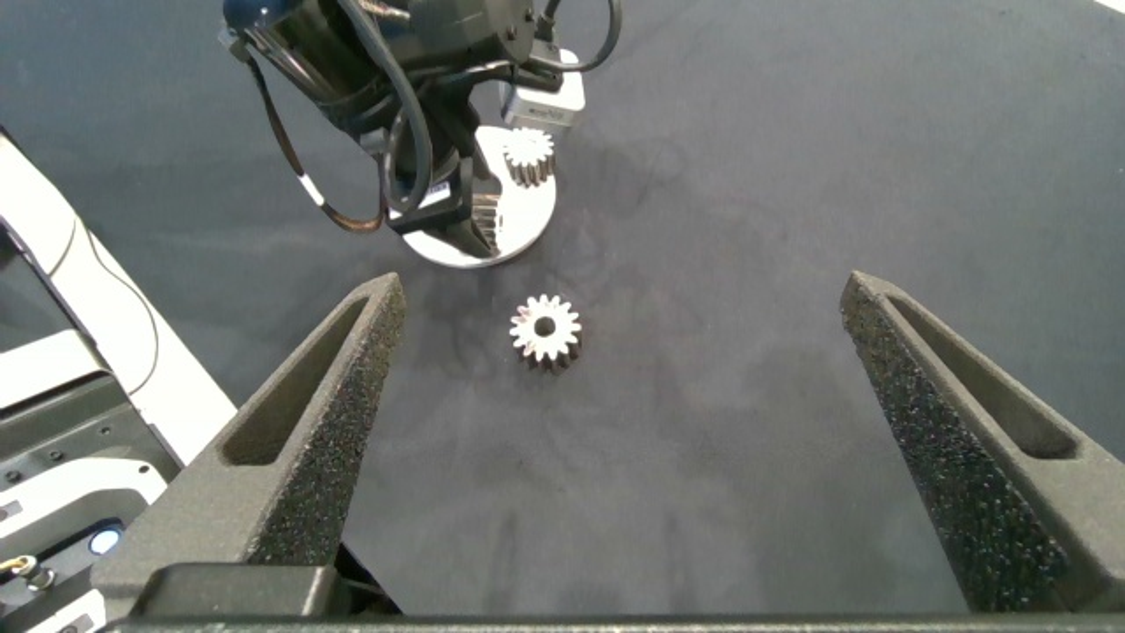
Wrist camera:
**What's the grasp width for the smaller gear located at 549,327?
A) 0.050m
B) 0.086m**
A)

